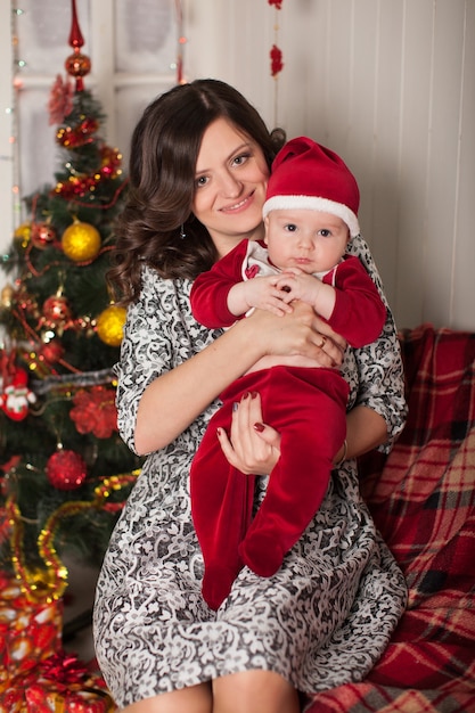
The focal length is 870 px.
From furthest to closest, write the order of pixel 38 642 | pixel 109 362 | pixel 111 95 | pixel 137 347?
pixel 111 95 → pixel 109 362 → pixel 38 642 → pixel 137 347

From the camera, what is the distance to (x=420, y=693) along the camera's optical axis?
4.63 ft

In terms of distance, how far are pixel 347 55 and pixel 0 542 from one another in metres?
1.89

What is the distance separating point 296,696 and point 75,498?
1.50 meters

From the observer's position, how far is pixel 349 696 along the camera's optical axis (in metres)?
1.41

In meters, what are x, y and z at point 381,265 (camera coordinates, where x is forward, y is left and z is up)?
(2.57, -0.42, 0.27)

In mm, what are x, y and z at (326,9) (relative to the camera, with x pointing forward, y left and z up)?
(2635, -269, 1052)

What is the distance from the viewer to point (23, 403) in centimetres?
274

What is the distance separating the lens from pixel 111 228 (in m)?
2.70

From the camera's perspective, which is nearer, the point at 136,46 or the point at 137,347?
the point at 137,347

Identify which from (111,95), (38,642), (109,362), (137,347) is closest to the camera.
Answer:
(137,347)

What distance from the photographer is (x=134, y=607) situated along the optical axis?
1.57m

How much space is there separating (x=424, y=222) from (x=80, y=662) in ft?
4.96

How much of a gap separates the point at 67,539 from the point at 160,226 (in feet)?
3.82

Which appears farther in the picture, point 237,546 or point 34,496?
point 34,496

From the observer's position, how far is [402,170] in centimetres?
244

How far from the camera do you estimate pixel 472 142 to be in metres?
2.27

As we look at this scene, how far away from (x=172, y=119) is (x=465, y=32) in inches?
33.2

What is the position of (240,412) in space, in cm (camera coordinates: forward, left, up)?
(161, -1, -10)

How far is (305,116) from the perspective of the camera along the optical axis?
2777 millimetres

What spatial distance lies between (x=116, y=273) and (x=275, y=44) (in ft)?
3.80

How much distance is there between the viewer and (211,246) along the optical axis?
2.09m

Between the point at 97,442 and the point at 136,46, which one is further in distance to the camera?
the point at 136,46
